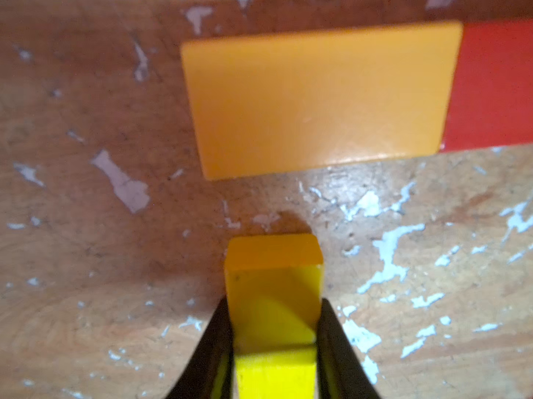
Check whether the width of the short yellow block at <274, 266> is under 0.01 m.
no
